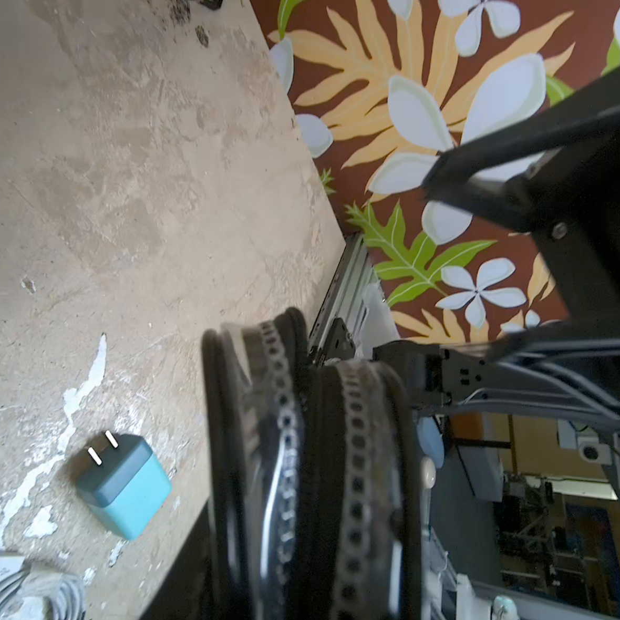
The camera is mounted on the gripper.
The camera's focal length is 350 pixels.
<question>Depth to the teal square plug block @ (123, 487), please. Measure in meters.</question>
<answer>0.215 m</answer>
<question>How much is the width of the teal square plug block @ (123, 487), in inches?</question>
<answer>2.3 in</answer>
